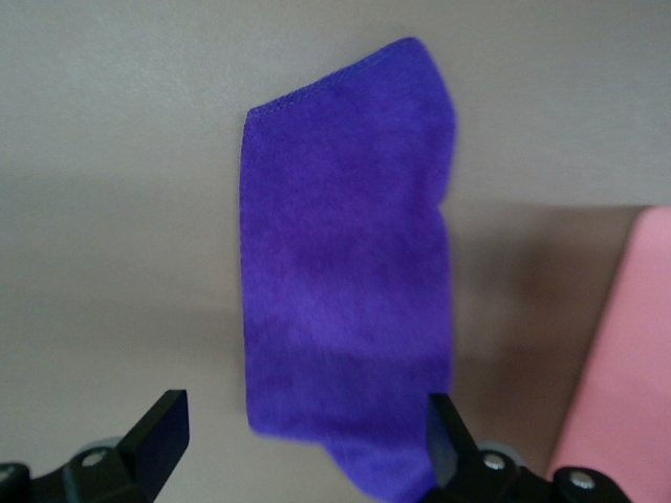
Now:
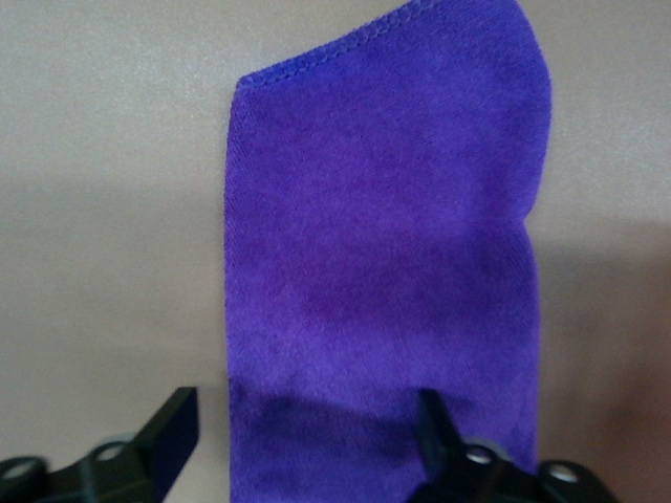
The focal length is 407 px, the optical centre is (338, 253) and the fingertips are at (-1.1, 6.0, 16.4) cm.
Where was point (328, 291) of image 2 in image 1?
[311, 251]
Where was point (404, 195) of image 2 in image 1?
[360, 186]
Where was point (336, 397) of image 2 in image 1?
[316, 321]
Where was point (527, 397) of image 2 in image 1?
[443, 320]
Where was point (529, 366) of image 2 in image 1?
[444, 299]
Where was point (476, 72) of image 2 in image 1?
[407, 105]
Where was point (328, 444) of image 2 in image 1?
[312, 355]
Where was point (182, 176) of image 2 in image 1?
[209, 173]
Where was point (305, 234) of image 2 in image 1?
[295, 213]
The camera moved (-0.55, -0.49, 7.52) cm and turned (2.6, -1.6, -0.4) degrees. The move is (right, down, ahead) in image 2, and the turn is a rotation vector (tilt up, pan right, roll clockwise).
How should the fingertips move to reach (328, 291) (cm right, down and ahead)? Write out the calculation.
Match in image 1: (311, 251)
Lens distortion: small
Corrected for the turn = (311, 251) rotated by (-2.6, 1.6, 0.4) degrees = (322, 269)
Disparity in y = 269 − 291 = -22 px
Pixels from centre = 269 − 253 = 16 px
Depth = (focal length × move down − pixels from centre × move ahead) / disparity = (407 × (-0.49) − 16 × 7.52) / (-22) = (-199.43 − 120.32) / (-22) = -319.75 / (-22) = 14.5 cm
Right of the camera = (x − centre x) × depth / focal length = (328 − 338) × 14.5 / 407 = -0.4 cm
Down from the camera = (y − centre y) × depth / focal length = (291 − 253) × 14.5 / 407 = 1.4 cm
Offset = (right, down, depth) − fingertips = (-0.4, 1.4, 14.5) − (-1.1, 6.0, 16.4) = (0.7, -4.6, -1.9) cm
Between the fingers? no
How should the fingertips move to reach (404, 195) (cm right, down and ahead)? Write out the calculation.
Match in image 1: (360, 186)
Lens distortion: small
Corrected for the turn = (360, 186) rotated by (-2.6, 1.6, 0.4) degrees = (372, 205)
Disparity in x = 372 − 404 = -32 px
Pixels from centre = 372 − 338 = 34 px
Depth = (focal length × move right − pixels from centre × move ahead) / disparity = (407 × (-0.55) − 34 × 7.52) / (-32) = (-223.85 − 255.68) / (-32) = -479.53 / (-32) = 15.0 cm
Right of the camera = (x − centre x) × depth / focal length = (404 − 338) × 15.0 / 407 = 2.4 cm
Down from the camera = (y − centre y) × depth / focal length = (195 − 253) × 15.0 / 407 = -2.1 cm
Offset = (right, down, depth) − fingertips = (2.4, -2.1, 15.0) − (-1.1, 6.0, 16.4) = (3.5, -8.1, -1.4) cm
Between the fingers? no
